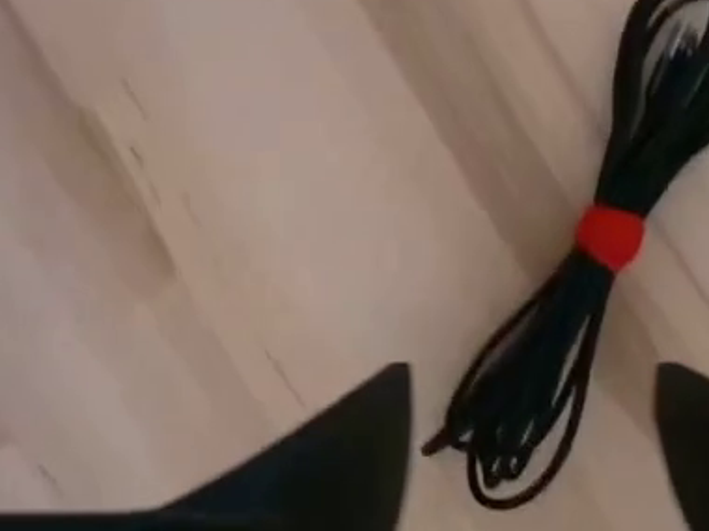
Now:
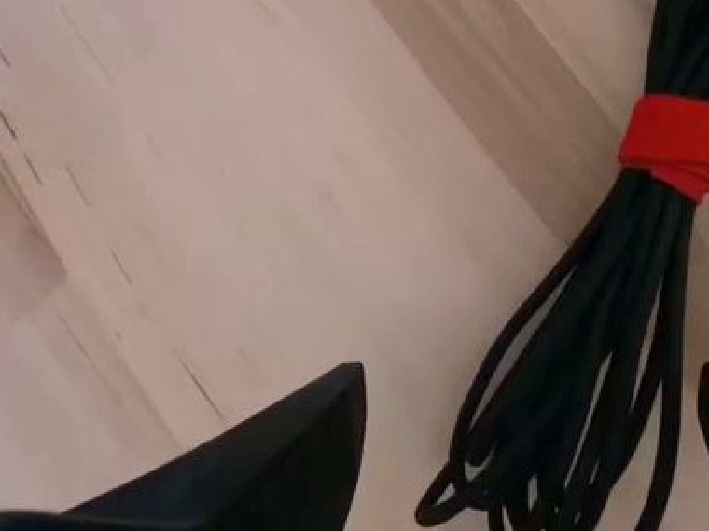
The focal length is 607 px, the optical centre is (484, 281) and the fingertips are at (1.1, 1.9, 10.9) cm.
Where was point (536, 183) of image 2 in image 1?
[509, 228]
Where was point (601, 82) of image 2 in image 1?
[558, 164]
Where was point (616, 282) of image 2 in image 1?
[558, 320]
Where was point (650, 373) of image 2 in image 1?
[571, 378]
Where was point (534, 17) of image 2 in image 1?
[517, 111]
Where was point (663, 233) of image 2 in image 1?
[591, 290]
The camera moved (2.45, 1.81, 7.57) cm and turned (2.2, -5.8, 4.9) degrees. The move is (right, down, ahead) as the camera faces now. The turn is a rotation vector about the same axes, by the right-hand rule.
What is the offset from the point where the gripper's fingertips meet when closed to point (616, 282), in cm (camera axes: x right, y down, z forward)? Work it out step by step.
Same point in image 1: (558, 320)
Lens distortion: small
With the camera's turn undone = (558, 320) rotated by (-2.2, 5.8, -4.9) degrees = (626, 335)
Shift in y = 335 − 282 = 53 px
Pixels from centre = 335 − 281 = 54 px
Depth = (focal length × move down − pixels from centre × move ahead) ÷ shift = (607 × 1.81 − 54 × 7.57) ÷ 53 = (1098.67 − 408.78) ÷ 53 = 689.89 ÷ 53 = 13.0 cm
Right of the camera = (x − centre x) × depth ÷ focal length = (616 − 484) × 13.0 ÷ 607 = 2.8 cm
Down from the camera = (y − centre y) × depth ÷ focal length = (282 − 281) × 13.0 ÷ 607 = 0.0 cm
Offset = (right, down, depth) − fingertips = (2.8, 0.0, 13.0) − (1.1, 1.9, 10.9) = (1.7, -1.9, 2.1) cm
Would the fingertips close on that exact spot? no
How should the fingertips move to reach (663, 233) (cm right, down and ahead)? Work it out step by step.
Same point in image 1: (591, 290)
Lens distortion: small
With the camera's turn undone = (591, 290) rotated by (-2.2, 5.8, -4.9) degrees = (657, 302)
Shift in y = 302 − 233 = 69 px
Pixels from centre = 302 − 281 = 21 px
Depth = (focal length × move down − pixels from centre × move ahead) ÷ shift = (607 × 1.81 − 21 × 7.57) ÷ 69 = (1098.67 − 158.97) ÷ 69 = 939.7 ÷ 69 = 13.6 cm
Right of the camera = (x − centre x) × depth ÷ focal length = (663 − 484) × 13.6 ÷ 607 = 4.0 cm
Down from the camera = (y − centre y) × depth ÷ focal length = (233 − 281) × 13.6 ÷ 607 = -1.1 cm
Offset = (right, down, depth) − fingertips = (4.0, -1.1, 13.6) − (1.1, 1.9, 10.9) = (2.9, -3.0, 2.7) cm
Would the fingertips close on that exact spot? no
